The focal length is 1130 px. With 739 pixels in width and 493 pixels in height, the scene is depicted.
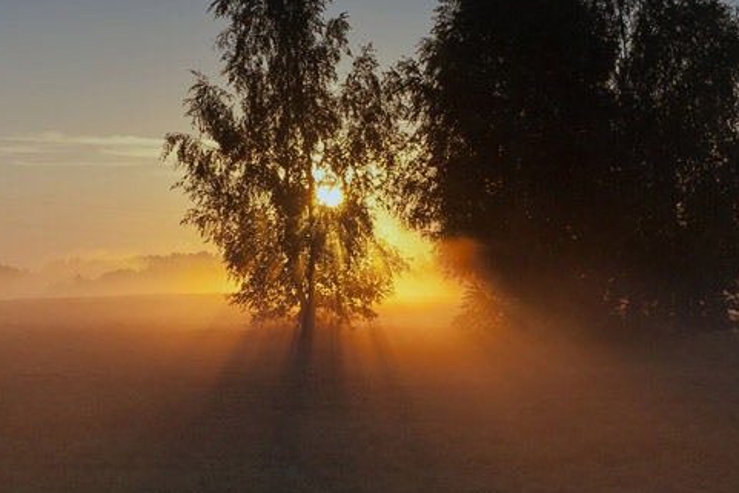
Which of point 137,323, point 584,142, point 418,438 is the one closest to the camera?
point 418,438

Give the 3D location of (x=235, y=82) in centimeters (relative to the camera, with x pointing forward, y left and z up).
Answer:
(4233, 478, 586)

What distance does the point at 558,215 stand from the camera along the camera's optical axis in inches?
1623

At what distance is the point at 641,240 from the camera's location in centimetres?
4147

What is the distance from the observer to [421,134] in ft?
140

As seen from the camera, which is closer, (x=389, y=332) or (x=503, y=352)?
(x=503, y=352)

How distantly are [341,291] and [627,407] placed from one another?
56.6 feet

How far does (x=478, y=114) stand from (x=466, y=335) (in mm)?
10373

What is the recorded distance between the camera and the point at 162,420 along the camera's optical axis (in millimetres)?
27871

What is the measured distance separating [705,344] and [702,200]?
23.9ft

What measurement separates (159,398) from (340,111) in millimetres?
15211

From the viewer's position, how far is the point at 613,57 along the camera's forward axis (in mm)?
42250

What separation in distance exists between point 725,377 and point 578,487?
18978mm

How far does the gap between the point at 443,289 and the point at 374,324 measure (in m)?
5.61

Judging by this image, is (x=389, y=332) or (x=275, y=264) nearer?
(x=275, y=264)

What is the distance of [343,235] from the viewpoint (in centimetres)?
4277

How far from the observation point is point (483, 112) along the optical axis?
41251mm

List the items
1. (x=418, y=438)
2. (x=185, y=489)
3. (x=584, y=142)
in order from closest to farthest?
(x=185, y=489) < (x=418, y=438) < (x=584, y=142)

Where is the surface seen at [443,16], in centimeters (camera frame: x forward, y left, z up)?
(4280, -278, 839)

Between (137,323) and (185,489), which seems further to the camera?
(137,323)

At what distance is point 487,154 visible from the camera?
41322 millimetres

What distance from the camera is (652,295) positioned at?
43.2 m

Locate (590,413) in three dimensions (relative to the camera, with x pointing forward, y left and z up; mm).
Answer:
(27736, -5538, -4173)
